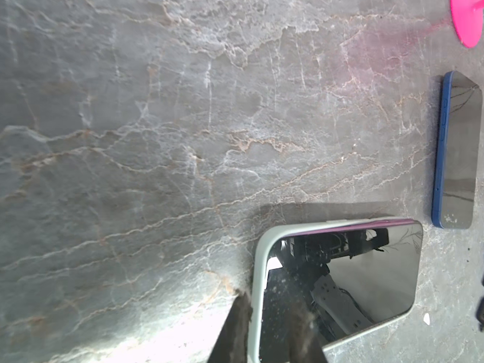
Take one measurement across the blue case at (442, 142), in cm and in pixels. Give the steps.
Actual span ≈ 14.1 cm
Opposite edges: (437, 226), (447, 73)
Apparent span = √((447 − 437)² + (226 − 73)²) = 153 px
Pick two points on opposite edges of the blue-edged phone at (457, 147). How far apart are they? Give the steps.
Actual span ≈ 14.5 cm
Opposite edges: (451, 228), (464, 75)
Apparent span = √((464 − 451)² + (228 − 75)²) = 154 px
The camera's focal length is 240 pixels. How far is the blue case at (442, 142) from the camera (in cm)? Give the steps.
Distance from the camera = focal length × actual span ÷ apparent span = 240 × 14.1 ÷ 153 = 22.1 cm
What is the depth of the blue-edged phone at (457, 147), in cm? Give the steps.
Distance from the camera = focal length × actual span ÷ apparent span = 240 × 14.5 ÷ 154 = 22.6 cm
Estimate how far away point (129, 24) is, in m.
0.106
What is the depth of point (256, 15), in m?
0.139
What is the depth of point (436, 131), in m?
0.242
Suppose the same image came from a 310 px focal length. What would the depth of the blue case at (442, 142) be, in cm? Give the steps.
Distance from the camera = focal length × actual span ÷ apparent span = 310 × 14.1 ÷ 153 = 28.6 cm
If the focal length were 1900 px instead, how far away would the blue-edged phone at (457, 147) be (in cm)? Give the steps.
Distance from the camera = focal length × actual span ÷ apparent span = 1900 × 14.5 ÷ 154 = 178.9 cm
